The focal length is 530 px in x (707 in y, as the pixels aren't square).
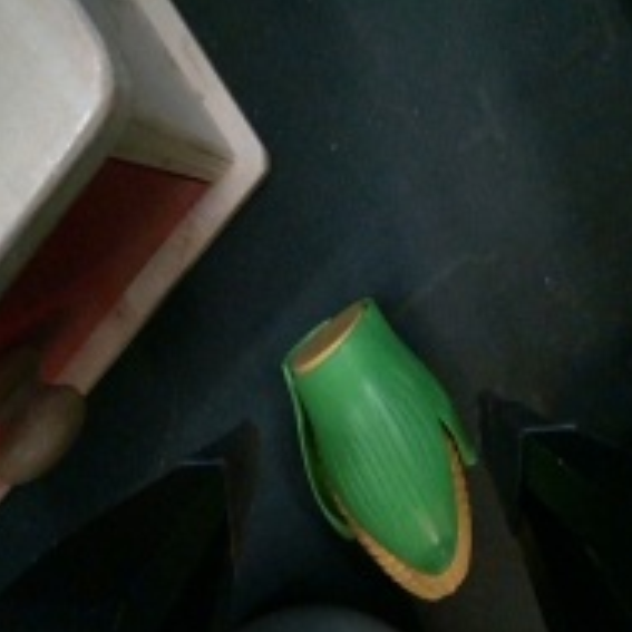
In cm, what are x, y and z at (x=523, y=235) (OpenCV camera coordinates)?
(7.0, -2.0, 17.2)

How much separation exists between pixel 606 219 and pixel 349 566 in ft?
0.425

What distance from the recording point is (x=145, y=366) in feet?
0.647

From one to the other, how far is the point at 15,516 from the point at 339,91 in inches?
6.85

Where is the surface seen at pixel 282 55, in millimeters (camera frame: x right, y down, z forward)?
(-11, -65, 179)

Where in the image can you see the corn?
(382, 449)

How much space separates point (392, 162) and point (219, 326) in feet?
0.245

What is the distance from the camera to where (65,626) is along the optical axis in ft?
0.235

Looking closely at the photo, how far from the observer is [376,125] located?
177 mm

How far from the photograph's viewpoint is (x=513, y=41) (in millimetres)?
167

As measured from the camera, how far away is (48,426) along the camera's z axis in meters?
0.131

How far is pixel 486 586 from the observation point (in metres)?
0.186

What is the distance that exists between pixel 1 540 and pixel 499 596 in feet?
0.639

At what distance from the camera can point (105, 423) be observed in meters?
0.202

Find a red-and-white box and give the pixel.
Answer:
[31,188]

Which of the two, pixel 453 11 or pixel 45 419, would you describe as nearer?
pixel 45 419

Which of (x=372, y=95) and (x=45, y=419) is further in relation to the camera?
(x=372, y=95)

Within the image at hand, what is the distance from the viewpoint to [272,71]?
7.08 inches

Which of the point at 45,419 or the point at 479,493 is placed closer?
the point at 45,419
